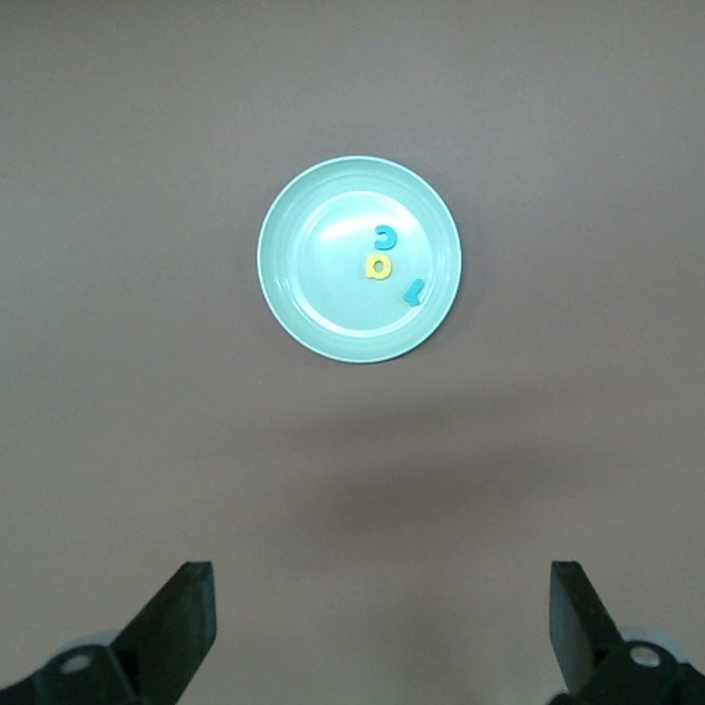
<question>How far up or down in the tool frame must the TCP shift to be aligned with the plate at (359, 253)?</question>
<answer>up by 0.131 m</answer>
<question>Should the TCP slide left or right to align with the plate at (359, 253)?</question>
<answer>left</answer>
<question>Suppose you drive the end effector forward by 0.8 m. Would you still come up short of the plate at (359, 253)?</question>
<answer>no</answer>
